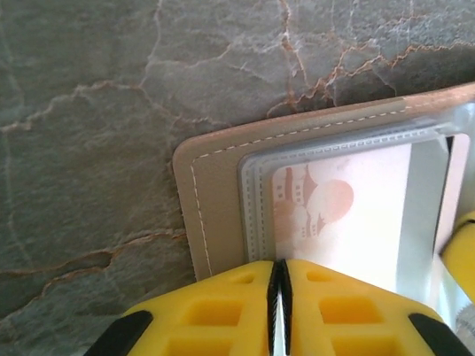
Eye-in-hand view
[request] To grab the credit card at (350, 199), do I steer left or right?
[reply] right
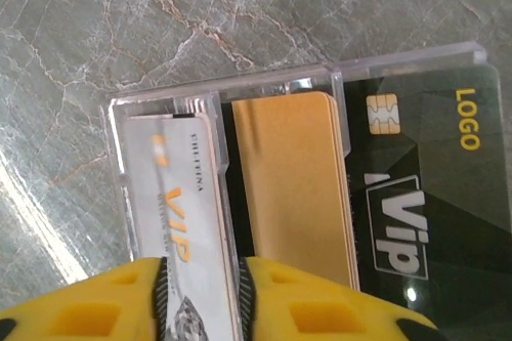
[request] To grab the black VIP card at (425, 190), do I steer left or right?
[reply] right
